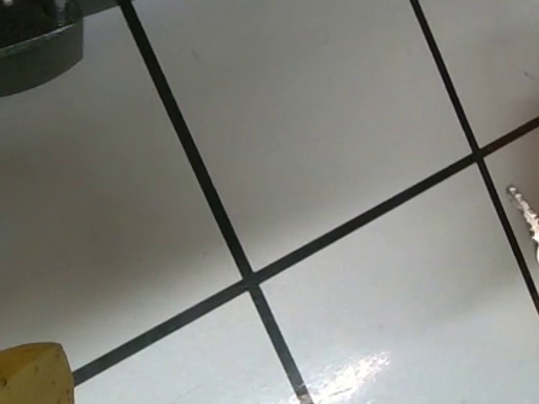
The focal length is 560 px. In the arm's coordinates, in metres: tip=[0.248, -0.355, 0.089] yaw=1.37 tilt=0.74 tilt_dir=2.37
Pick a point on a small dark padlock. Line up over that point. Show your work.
Small dark padlock: at (4, 19)
Spot straight below the gripper: (196, 319)
Offset right in the picture ≈ -0.053 m
Offset up in the picture ≈ 0.068 m
Picture right, in the arm's axes = (cos(yaw), sin(yaw)) = (cos(1.37), sin(1.37)) = (0.199, 0.980)
Picture up, in the arm's axes = (-sin(yaw), cos(yaw)) = (-0.980, 0.199)
Move = offset right * picture right + offset up * picture up = -0.053 * (0.199, 0.980) + 0.068 * (-0.980, 0.199) = (-0.077, -0.038) m
Target = tip + move = (0.248, -0.355) + (-0.077, -0.038) = (0.171, -0.393) m
Length of the move = sqrt((-0.077)^2 + (-0.038)^2) = 0.086 m
Lined up before moving (within 0.02 m)? 0.086 >= 0.02, so no
